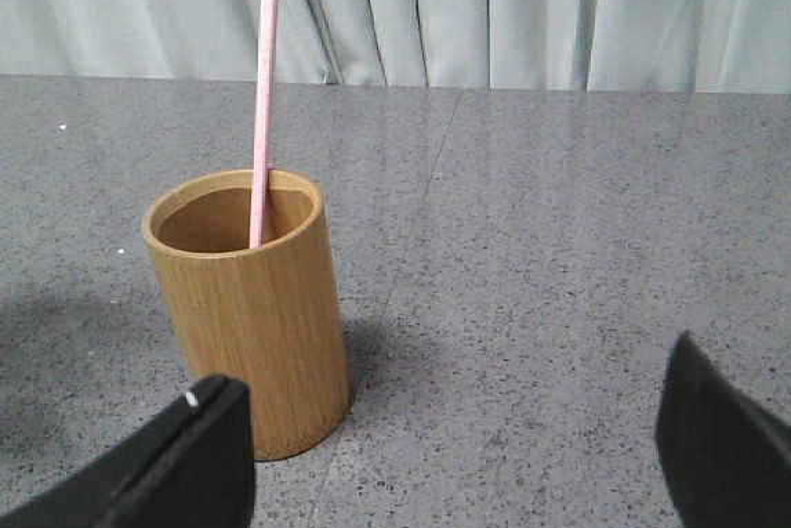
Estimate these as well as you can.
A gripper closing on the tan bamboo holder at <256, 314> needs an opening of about 76 mm.
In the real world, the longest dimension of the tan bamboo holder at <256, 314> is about 150 mm.
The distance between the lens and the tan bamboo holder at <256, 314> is 305 mm.
